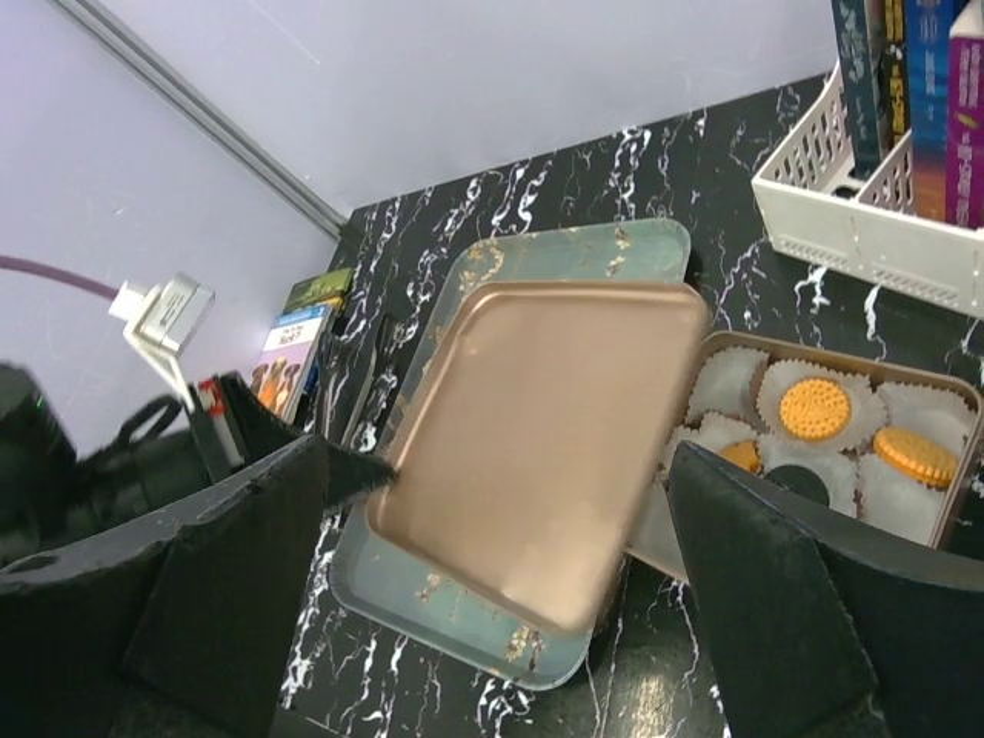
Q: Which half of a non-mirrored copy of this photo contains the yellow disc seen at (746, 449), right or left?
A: right
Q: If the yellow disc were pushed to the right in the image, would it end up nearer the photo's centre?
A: no
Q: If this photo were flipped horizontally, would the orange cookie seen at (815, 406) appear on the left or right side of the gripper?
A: left
